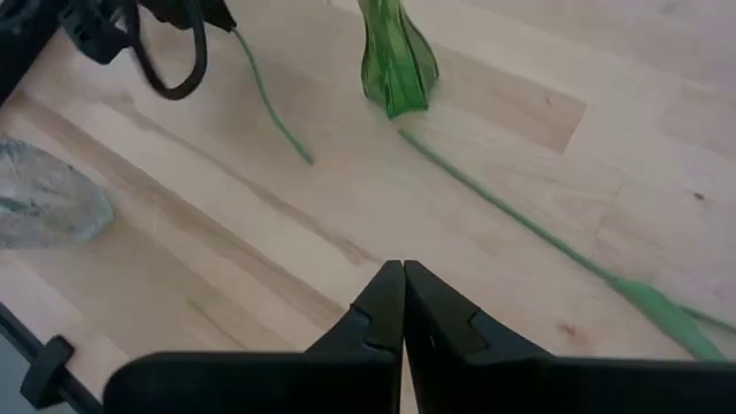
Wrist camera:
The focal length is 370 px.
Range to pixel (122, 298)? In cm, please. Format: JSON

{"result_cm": 33.4}

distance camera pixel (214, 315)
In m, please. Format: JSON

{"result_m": 0.312}

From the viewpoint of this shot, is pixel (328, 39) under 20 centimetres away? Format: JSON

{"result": false}

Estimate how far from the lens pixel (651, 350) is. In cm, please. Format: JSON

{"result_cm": 24.1}

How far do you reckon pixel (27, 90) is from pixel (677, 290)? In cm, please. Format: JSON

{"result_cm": 65.5}

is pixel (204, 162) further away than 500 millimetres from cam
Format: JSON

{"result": false}

